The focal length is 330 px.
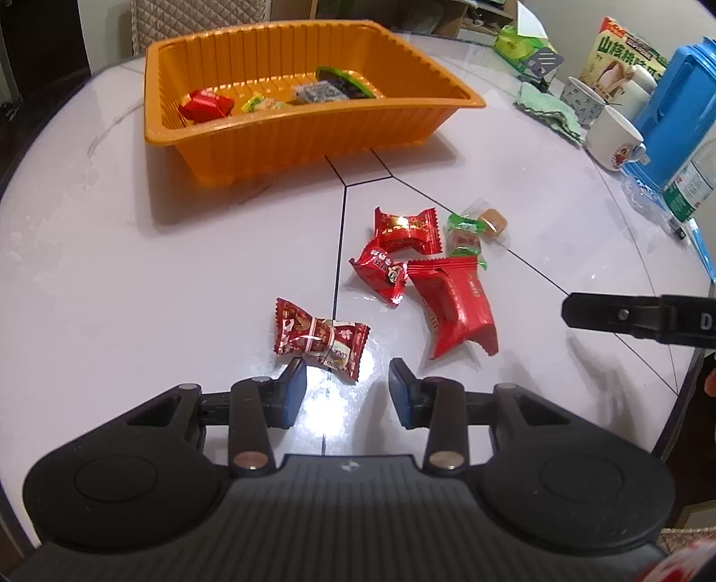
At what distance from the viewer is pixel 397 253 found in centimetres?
23.2

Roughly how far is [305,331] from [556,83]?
2.861 ft

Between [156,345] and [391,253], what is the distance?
164 mm

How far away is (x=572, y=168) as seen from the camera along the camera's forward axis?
1.199 feet

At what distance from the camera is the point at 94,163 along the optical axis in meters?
0.229

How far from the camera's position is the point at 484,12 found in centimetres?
97.3

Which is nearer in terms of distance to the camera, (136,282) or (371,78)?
(136,282)

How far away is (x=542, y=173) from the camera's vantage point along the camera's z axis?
0.334 metres

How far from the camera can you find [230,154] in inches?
8.30

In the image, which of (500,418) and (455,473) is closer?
(455,473)

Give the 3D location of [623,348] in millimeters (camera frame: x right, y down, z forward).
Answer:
(256, 61, 231)

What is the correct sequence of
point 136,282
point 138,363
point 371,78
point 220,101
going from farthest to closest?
point 371,78
point 220,101
point 136,282
point 138,363

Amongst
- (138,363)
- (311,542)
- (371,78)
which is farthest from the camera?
(371,78)

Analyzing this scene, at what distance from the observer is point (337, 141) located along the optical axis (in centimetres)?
25.2

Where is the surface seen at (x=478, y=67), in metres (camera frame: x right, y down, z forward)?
(0.237, -0.399, 0.491)

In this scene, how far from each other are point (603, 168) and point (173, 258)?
59.0cm

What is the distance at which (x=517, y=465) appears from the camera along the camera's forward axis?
0.053 meters

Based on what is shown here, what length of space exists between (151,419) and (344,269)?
0.159m

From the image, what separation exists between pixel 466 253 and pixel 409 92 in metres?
0.203

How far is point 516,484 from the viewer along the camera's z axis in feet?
0.157

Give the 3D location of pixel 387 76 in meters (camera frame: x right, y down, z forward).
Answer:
(0.043, -0.238, 0.329)

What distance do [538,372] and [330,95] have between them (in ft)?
0.967

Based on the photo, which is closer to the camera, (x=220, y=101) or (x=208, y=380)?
(x=208, y=380)
